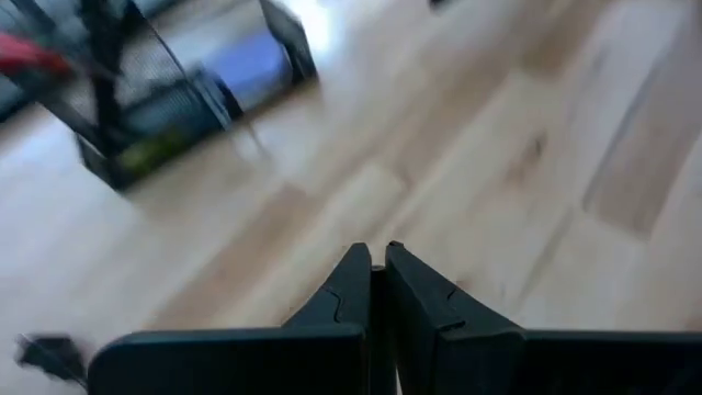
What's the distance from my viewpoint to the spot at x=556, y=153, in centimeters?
25
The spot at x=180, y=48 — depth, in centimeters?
36
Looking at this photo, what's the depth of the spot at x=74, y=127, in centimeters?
28
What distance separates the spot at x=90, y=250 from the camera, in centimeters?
27
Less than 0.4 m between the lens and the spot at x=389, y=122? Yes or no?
yes
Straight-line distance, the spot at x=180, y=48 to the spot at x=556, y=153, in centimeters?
36
